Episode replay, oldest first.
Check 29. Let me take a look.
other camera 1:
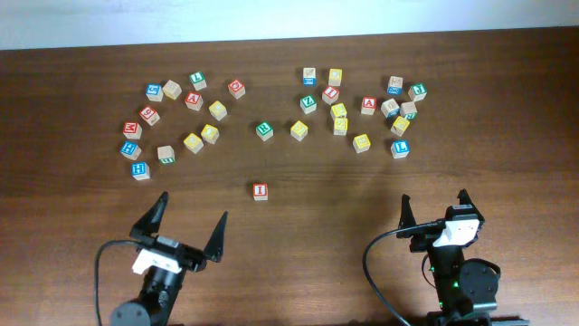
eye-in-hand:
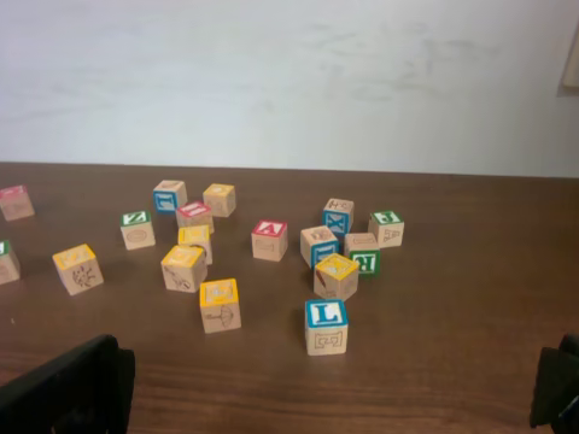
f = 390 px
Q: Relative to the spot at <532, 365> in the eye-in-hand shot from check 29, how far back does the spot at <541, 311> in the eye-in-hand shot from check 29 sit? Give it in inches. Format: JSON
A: {"result_in": 2.1}
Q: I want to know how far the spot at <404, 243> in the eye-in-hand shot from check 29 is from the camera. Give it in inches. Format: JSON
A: {"result_in": 17.6}
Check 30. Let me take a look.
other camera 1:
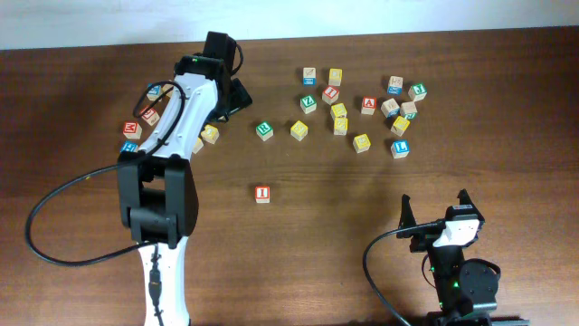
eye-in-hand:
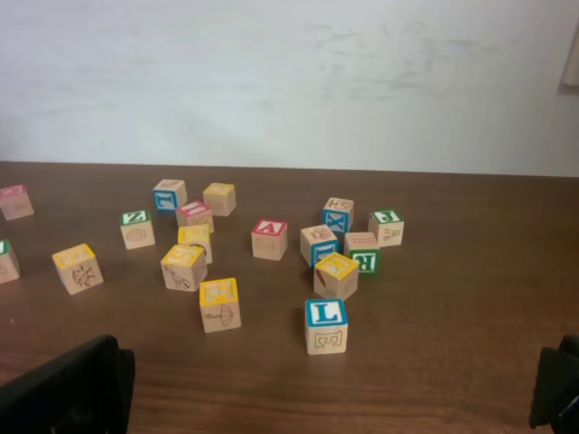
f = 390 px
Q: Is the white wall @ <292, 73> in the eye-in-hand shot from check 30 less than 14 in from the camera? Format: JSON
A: {"result": false}
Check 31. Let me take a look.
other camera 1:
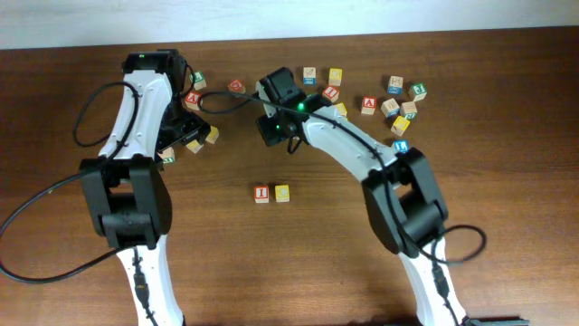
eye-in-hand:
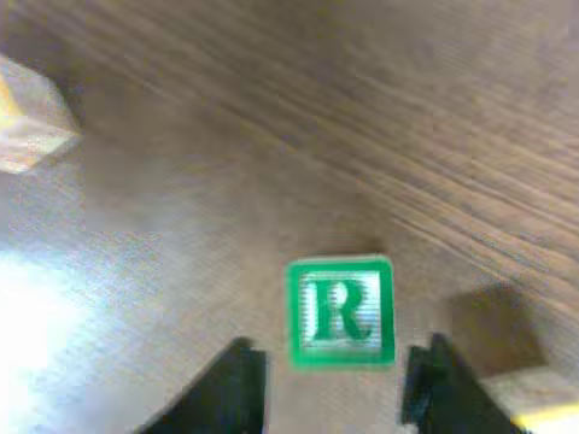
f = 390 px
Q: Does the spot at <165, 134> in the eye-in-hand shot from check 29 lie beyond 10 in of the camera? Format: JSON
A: {"result": true}
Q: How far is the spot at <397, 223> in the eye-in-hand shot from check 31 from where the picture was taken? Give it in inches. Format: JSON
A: {"result_in": 5.4}
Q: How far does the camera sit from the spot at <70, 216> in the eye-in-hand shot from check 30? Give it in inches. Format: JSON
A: {"result_in": 20.3}
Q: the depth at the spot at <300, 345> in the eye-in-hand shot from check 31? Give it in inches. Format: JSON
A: {"result_in": 4.5}
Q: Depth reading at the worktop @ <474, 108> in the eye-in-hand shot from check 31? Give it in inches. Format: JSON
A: {"result_in": 5.3}
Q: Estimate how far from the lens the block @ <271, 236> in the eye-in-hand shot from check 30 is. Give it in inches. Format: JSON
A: {"result_in": 16.2}
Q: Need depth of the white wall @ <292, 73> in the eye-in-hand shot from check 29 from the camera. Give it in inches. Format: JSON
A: {"result_in": 22.6}
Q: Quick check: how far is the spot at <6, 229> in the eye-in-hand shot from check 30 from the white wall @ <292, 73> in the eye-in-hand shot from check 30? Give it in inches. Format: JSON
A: {"result_in": 16.6}
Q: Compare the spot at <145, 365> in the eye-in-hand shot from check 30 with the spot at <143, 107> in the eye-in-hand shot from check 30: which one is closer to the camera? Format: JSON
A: {"result": "spot at <145, 365> in the eye-in-hand shot from check 30"}
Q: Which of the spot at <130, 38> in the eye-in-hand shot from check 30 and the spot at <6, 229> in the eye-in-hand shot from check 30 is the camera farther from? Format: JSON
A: {"result": "spot at <130, 38> in the eye-in-hand shot from check 30"}
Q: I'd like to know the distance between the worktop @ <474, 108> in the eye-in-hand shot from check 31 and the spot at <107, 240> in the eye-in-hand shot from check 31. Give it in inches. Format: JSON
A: {"result_in": 5.8}
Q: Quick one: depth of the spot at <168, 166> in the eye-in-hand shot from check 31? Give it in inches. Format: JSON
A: {"result_in": 6.2}
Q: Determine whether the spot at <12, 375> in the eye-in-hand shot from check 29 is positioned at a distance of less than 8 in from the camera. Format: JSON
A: {"result": false}
